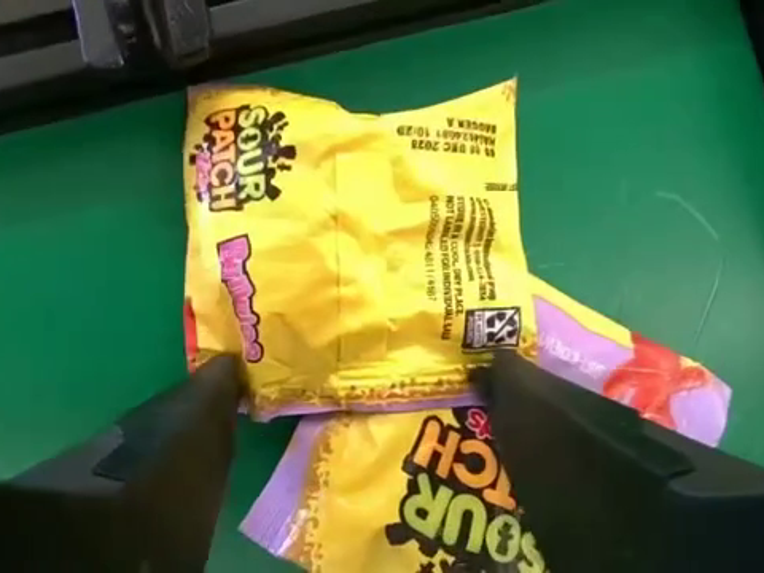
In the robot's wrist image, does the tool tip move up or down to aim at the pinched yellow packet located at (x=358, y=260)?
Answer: up
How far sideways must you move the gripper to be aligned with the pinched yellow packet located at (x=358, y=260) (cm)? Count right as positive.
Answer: -0.3
